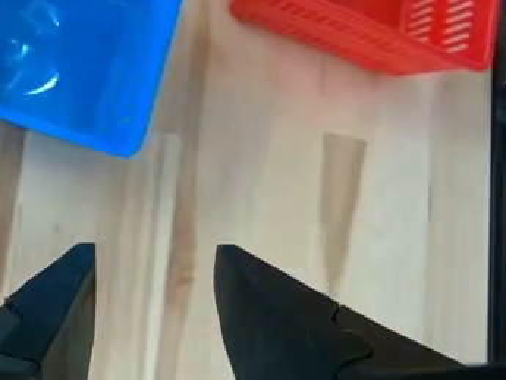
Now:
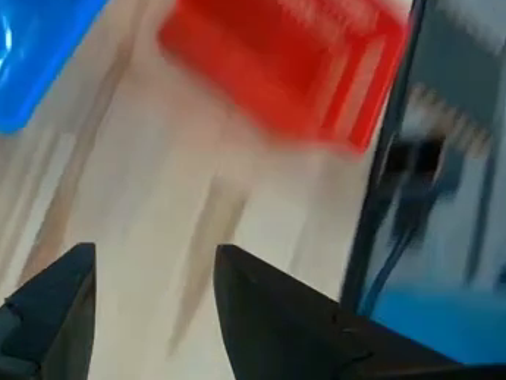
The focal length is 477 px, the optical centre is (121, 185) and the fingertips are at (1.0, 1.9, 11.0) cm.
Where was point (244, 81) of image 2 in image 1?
[331, 27]
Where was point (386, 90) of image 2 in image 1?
out of view
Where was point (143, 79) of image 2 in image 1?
[228, 58]
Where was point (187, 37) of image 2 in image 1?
[262, 2]
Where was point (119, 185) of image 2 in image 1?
[233, 171]
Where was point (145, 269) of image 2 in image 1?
[280, 245]
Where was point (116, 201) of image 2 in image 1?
[235, 187]
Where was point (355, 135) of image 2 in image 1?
[473, 47]
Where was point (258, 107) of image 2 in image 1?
[353, 50]
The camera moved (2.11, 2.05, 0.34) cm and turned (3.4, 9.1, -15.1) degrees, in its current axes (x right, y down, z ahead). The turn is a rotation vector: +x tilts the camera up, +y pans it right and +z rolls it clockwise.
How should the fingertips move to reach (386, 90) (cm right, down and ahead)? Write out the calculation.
Match in image 1: out of view, so can't triangulate
Depth ~ 30.3 cm
Right of the camera ~ 17.0 cm
Down from the camera ~ -6.1 cm
Offset = (right, down, depth) - fingertips = (17.0, -6.1, 30.3) - (1.0, 1.9, 11.0) = (16.0, -8.0, 19.3) cm
If I closed now, would that point be between the fingertips? no
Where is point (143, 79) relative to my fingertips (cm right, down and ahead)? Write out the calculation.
Match in image 1: (228, 58)
Lens distortion: small
With the camera's turn undone = (228, 58) rotated by (-3.4, -9.1, 15.1) degrees = (175, 112)
Disparity in y = 112 - 79 = 33 px
Pixels from centre = 112 - 185 = -73 px
Depth = (focal length * move down - pixels from centre * move ahead) / disparity = (477 * 2.05 - (-73) * 0.34) / 33 = (977.85 - (-24.82)) / 33 = 1002.67 / 33 = 30.4 cm
Right of the camera = (x - centre x) * depth / focal length = (143 - 121) * 30.4 / 477 = 1.4 cm
Down from the camera = (y - centre y) * depth / focal length = (79 - 185) * 30.4 / 477 = -6.8 cm
Offset = (right, down, depth) - fingertips = (1.4, -6.8, 30.4) - (1.0, 1.9, 11.0) = (0.4, -8.7, 19.4) cm
If I closed now, would that point be between the fingertips? no
